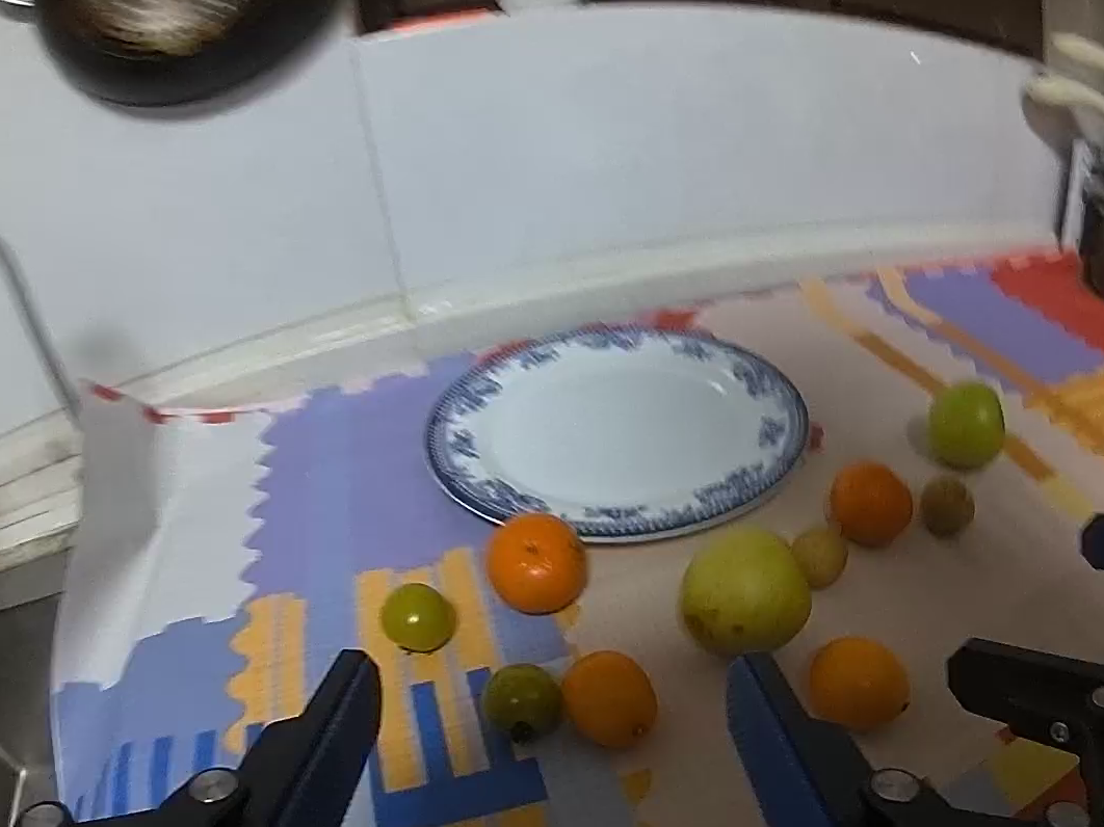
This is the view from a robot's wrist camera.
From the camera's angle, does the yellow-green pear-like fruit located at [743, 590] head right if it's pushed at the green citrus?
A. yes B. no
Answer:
B
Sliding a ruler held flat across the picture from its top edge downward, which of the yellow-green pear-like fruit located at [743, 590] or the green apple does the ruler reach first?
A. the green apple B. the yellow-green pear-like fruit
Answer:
A
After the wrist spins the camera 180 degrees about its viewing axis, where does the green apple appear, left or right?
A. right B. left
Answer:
B
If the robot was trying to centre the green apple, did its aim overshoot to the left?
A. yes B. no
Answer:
A
